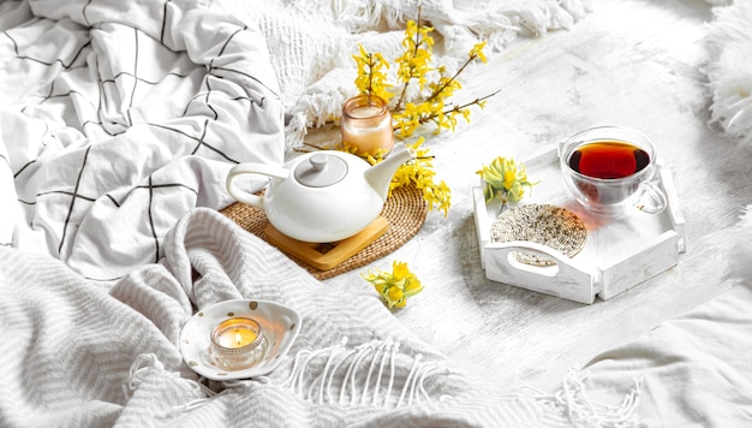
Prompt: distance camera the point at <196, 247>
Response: 190 cm

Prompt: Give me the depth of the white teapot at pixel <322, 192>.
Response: 187 cm

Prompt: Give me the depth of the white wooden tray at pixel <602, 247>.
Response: 186 cm

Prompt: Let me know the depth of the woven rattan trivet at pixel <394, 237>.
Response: 194 cm

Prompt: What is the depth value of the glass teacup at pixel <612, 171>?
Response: 190 cm

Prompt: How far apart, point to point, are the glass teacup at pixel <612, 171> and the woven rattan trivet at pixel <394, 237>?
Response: 29 cm

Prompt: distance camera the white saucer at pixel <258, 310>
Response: 177 cm

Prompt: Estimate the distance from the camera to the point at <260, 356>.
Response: 173 cm

